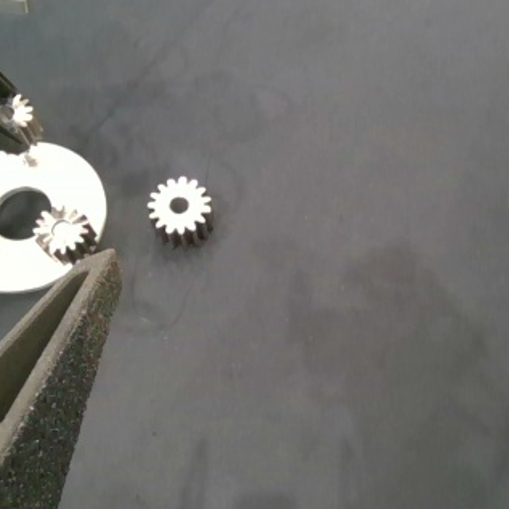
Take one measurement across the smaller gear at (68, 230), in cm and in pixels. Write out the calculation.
True size: about 4.0 cm
Edges: (47, 252), (84, 215)
Size in pixels = sqrt((84 - 47)^2 + (252 - 215)^2) = 52 px
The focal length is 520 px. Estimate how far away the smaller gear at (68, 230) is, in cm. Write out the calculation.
Depth = focal length * true size / size in pixels = 520 * 4.0 / 52 = 40.0 cm
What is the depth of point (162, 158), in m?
0.46
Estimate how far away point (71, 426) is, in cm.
9.5
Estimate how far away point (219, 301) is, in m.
0.42
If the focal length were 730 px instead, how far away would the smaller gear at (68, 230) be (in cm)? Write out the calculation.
Depth = focal length * true size / size in pixels = 730 * 4.0 / 52 = 56.2 cm
